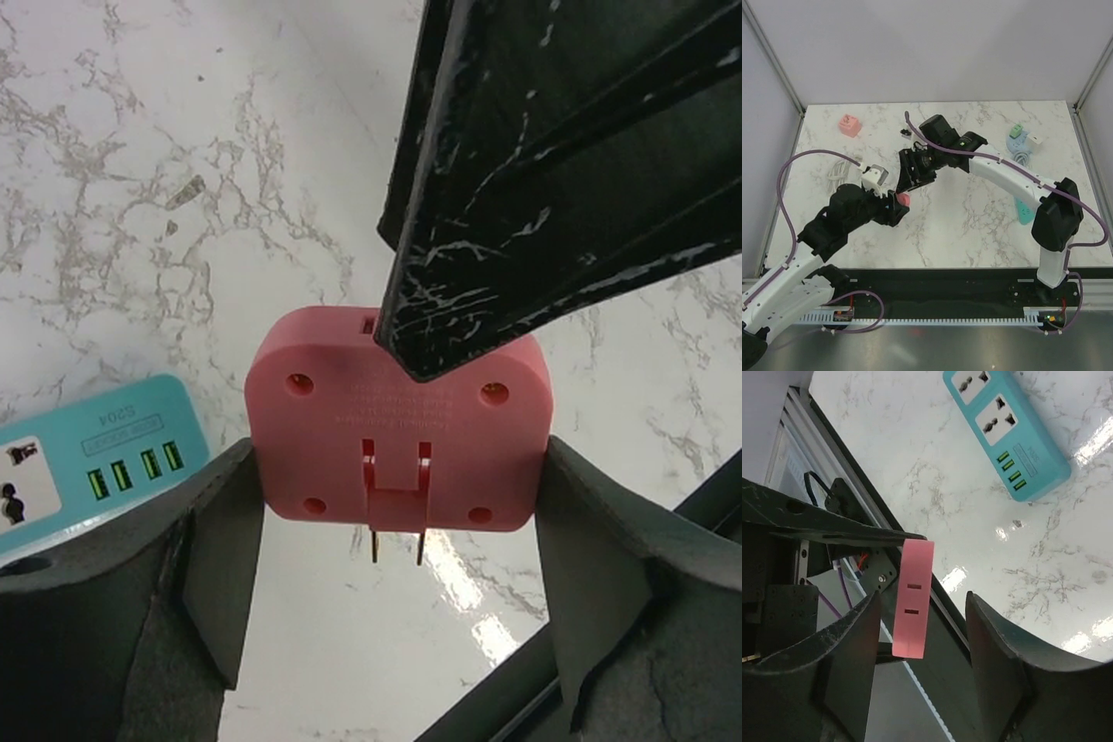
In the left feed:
Q: Looking at this photo, would you say the pink plug near (396, 418) is nearer to the camera than the point at (486, 64)?
A: nope
Q: When you look at this picture and think about how far things are from the camera, which would you say is nearer, the point at (695, 119) or the point at (133, 300)? Reply in plain English.
A: Going with the point at (695, 119).
Q: Which of the point at (389, 652) and the point at (518, 125) is the camera farther from? Reply in plain English.
A: The point at (389, 652) sits farther back.
